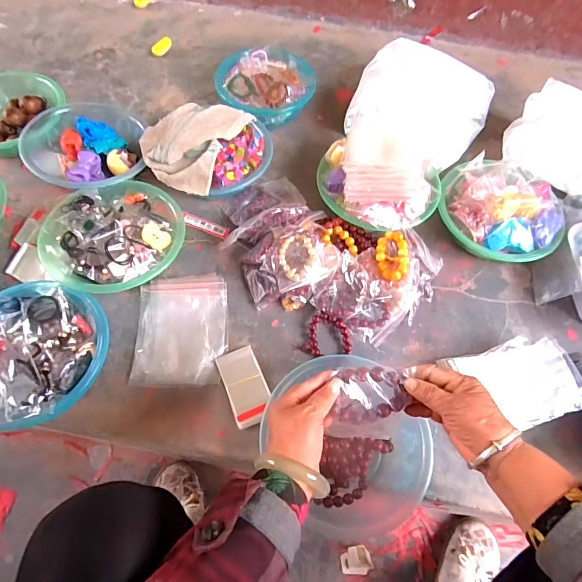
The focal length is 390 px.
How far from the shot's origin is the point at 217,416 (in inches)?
24.23

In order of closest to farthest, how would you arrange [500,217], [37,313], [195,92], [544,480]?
[544,480], [37,313], [500,217], [195,92]

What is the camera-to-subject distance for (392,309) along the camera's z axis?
671 millimetres

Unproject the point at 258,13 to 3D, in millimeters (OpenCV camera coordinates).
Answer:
(-95, -811, 1133)

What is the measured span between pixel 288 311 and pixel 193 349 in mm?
177

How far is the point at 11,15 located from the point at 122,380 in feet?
3.738

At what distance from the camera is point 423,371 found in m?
0.431

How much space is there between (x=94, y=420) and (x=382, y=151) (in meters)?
0.669

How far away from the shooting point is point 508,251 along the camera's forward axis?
0.728 m

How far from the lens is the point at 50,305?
0.613m

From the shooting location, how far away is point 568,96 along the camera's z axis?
856 millimetres

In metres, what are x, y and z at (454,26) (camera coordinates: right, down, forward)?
(0.465, -0.749, 1.100)

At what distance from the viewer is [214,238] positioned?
766 mm

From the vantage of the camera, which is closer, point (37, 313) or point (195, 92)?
point (37, 313)

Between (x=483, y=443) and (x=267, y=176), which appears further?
(x=267, y=176)

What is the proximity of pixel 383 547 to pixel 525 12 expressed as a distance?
1338mm

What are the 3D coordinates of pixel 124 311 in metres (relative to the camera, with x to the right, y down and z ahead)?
(-0.299, 0.038, 0.698)

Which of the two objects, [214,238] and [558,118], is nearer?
[214,238]

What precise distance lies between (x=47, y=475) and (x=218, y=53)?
1080mm

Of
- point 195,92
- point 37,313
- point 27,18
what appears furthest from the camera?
point 27,18

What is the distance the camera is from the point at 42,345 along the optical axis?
1.851 feet

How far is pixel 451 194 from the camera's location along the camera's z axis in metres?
0.788

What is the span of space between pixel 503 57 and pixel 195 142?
90.4 centimetres
